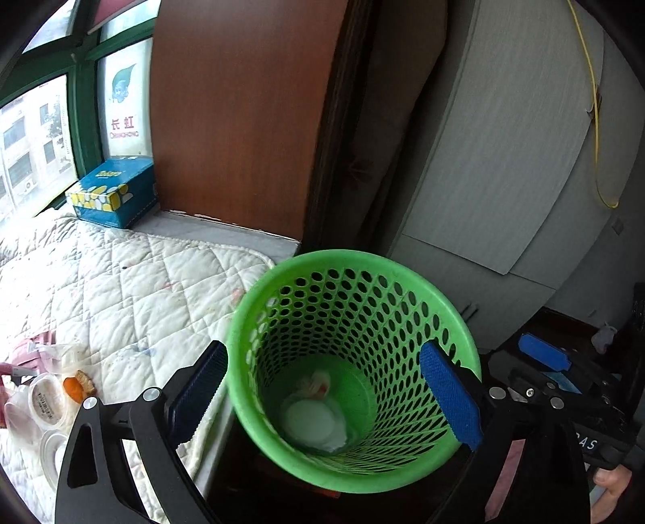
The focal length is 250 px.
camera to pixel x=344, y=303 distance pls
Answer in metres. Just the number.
0.360
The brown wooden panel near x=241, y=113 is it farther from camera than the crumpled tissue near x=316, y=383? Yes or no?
no
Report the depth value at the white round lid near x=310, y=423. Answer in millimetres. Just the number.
336
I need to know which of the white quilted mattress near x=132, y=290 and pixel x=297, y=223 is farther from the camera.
pixel x=297, y=223
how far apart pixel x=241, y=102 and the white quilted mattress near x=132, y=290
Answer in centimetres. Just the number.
29.7
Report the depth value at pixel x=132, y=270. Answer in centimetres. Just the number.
29.5
